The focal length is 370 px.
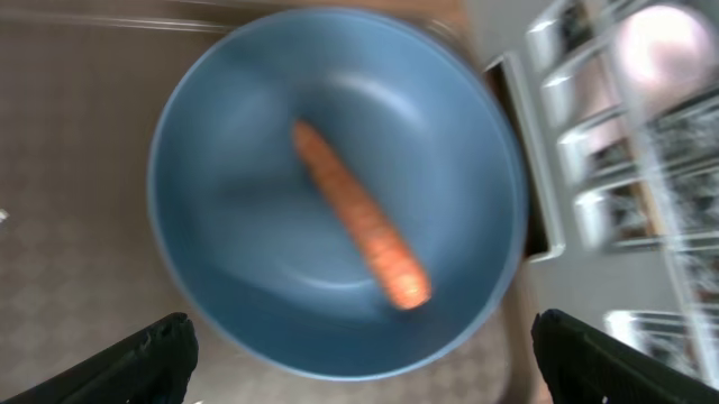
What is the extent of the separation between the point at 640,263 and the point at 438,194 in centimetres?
11.7

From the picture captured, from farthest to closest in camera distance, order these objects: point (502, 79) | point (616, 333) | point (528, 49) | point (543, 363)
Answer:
1. point (502, 79)
2. point (528, 49)
3. point (616, 333)
4. point (543, 363)

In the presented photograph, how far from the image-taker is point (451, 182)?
24.5 cm

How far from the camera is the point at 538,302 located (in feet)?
0.827

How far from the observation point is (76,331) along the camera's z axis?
183 millimetres

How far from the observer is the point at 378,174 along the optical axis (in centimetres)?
24.7

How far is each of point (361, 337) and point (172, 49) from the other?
0.683ft

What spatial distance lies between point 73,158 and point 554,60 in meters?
0.288

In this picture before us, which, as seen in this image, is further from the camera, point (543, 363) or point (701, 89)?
point (701, 89)

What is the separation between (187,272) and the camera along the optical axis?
164mm

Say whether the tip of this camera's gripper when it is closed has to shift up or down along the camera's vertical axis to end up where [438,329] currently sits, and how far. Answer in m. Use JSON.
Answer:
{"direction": "down", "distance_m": 0.034}

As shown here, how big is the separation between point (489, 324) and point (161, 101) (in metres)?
0.254

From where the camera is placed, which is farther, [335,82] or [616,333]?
[335,82]

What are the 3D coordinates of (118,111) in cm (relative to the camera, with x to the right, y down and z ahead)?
(-14.2, -5.3, 21.0)

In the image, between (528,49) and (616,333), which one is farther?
(528,49)

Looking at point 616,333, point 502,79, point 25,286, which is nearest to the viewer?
point 25,286

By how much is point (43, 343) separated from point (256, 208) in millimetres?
122

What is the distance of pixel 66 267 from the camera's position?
18.7 cm

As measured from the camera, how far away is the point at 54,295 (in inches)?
7.21

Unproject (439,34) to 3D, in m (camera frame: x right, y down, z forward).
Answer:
(0.060, -0.131, 0.282)

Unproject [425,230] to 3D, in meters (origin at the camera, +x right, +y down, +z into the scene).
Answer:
(0.042, 0.019, 0.245)

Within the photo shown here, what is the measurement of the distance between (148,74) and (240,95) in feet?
0.193

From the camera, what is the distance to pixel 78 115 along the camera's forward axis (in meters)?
0.204

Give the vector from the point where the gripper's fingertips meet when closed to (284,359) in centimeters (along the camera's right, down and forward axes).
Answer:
(-3.4, 3.7, 6.7)

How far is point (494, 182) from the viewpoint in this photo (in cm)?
22.5

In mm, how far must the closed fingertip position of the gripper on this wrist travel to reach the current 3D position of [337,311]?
124

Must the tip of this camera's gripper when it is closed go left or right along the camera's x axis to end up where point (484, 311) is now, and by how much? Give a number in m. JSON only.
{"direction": "right", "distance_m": 0.065}
